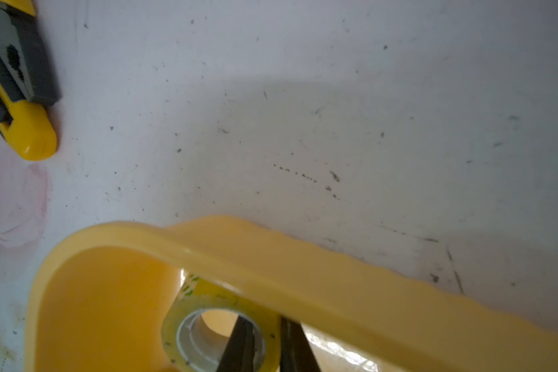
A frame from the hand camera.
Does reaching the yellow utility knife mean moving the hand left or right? left
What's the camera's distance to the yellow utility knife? 142 mm
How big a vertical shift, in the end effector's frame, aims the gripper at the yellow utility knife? up by 80 mm
